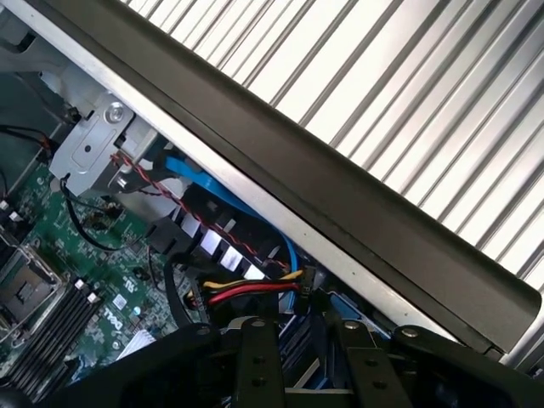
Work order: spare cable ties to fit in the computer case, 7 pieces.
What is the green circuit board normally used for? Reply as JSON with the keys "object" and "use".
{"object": "green circuit board", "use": "connecting electronic components so they can work together"}

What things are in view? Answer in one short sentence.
There is a green circuit board, red, yellow, black and blue cables, metal brackets, a slatted metal surface and a black gripper.

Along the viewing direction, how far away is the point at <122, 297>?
Around 34.4 cm.

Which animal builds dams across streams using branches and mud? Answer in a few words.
The beaver

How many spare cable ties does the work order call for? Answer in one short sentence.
The work order calls for 7 pieces.

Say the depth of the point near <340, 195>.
Approximately 15.7 cm.

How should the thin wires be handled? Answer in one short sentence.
Move them gently and avoid pulling on them, so that they don't come loose or break.

